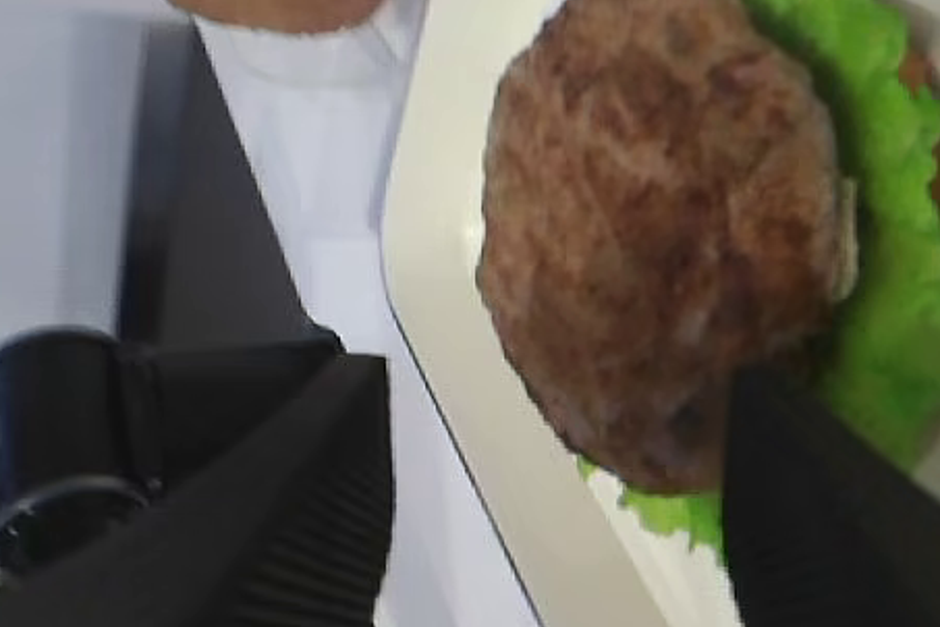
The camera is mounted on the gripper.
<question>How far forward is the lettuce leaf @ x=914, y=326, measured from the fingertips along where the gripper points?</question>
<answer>~21 mm</answer>
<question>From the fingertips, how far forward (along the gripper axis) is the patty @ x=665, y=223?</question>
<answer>~41 mm</answer>
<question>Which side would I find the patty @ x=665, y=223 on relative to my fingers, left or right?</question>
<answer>right</answer>
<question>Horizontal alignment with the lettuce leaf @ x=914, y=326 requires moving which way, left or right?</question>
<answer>right</answer>
